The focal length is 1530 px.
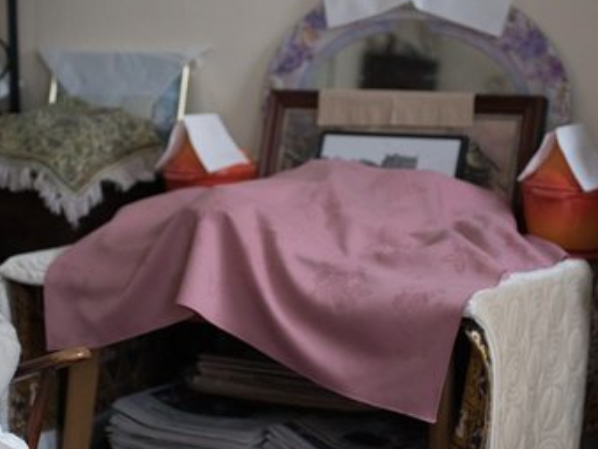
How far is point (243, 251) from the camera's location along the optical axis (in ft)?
10.6

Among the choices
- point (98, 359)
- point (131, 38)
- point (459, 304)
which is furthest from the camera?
point (131, 38)

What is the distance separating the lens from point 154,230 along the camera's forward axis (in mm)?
3390

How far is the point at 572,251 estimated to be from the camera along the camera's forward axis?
11.6ft

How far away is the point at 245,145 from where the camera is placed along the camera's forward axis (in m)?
4.19

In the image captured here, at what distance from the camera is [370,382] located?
10.1 feet

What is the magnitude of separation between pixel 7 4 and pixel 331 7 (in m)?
1.11

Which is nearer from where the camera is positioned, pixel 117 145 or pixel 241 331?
pixel 241 331

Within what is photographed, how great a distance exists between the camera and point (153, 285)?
331 centimetres

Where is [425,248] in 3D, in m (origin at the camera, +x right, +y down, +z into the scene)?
(0.27, 0.05, 3.33)

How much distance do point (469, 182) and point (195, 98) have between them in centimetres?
89

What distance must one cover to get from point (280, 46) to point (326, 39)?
0.51ft

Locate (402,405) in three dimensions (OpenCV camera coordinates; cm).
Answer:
(20, 36, 303)

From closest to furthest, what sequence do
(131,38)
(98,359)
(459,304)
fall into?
(459,304) → (98,359) → (131,38)

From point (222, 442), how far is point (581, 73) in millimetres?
1248

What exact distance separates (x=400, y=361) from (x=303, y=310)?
0.25m

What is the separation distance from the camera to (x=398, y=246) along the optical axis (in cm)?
335

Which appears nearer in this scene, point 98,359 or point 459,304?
point 459,304

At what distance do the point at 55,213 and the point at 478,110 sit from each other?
43.1 inches

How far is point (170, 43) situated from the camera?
428 cm

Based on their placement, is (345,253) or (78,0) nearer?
(345,253)

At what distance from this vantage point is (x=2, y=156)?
3976 mm

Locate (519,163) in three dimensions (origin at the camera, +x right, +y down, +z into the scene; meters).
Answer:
(0.53, -0.15, 3.73)
